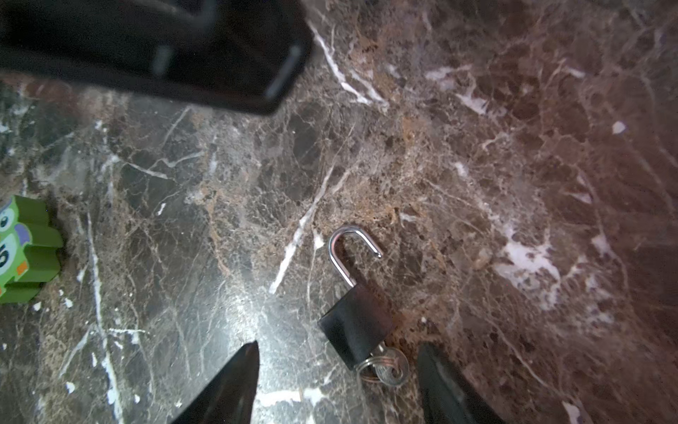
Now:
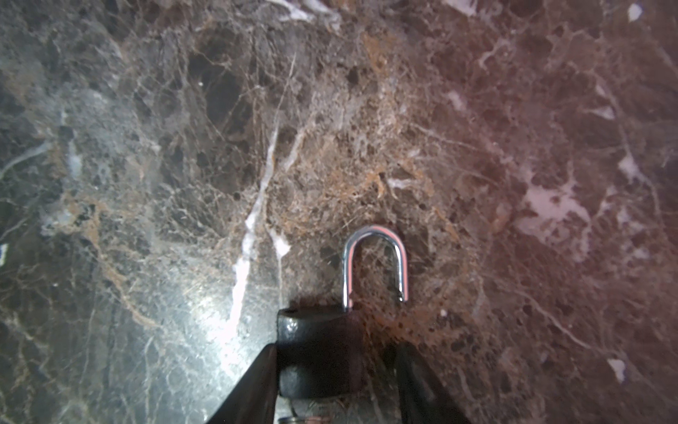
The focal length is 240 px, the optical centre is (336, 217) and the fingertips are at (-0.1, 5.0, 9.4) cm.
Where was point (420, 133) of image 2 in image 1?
[429, 186]
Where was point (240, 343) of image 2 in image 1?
[276, 300]
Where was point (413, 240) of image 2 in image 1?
[410, 259]
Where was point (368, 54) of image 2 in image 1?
[402, 129]
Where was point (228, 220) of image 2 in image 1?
[289, 217]
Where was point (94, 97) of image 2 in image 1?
[233, 130]
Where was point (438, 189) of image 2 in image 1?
[436, 227]
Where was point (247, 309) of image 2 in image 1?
[286, 278]
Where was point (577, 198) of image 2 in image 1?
[550, 259]
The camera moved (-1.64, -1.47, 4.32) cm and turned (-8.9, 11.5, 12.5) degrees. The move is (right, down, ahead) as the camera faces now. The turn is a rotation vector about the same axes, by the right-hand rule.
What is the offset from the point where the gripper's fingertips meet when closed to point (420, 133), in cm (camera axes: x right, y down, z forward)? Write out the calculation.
Same point in image 1: (429, 186)
Lens distortion: small
Without the rotation = (429, 186) rotated by (8.9, -11.5, -12.5) degrees = (367, 136)
Parallax in x = 367 − 420 = -53 px
Pixels from centre = 367 − 336 = 31 px
Depth = (focal length × move right − pixels from centre × move ahead) / parallax = (240 × (-1.64) − 31 × 4.32) / (-53) = (-393.6 − 133.92) / (-53) = -527.52 / (-53) = 10.0 cm
Right of the camera ≈ 3.5 cm
Down from the camera ≈ -3.3 cm
From the fingertips = (right, down, depth) − fingertips = (3.5, -3.3, 10.0) − (-0.1, 5.0, 9.4) = (3.6, -8.3, 0.6) cm
Would the fingertips close on that exact spot? no
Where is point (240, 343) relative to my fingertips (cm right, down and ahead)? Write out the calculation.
Same point in image 1: (276, 300)
Lens distortion: small
Without the rotation = (276, 300) rotated by (8.9, -11.5, -12.5) degrees = (242, 281)
Parallax in y = 281 − 343 = -62 px
Pixels from centre = 281 − 217 = 64 px
Depth = (focal length × move down − pixels from centre × move ahead) / parallax = (240 × (-1.47) − 64 × 4.32) / (-62) = (-352.8 − 276.48) / (-62) = -629.28 / (-62) = 10.1 cm
Right of the camera ≈ -4.1 cm
Down from the camera ≈ 5.0 cm
From the fingertips = (right, down, depth) − fingertips = (-4.1, 5.0, 10.1) − (-0.1, 5.0, 9.4) = (-4.0, 0.0, 0.7) cm
Would the fingertips close on that exact spot? maybe
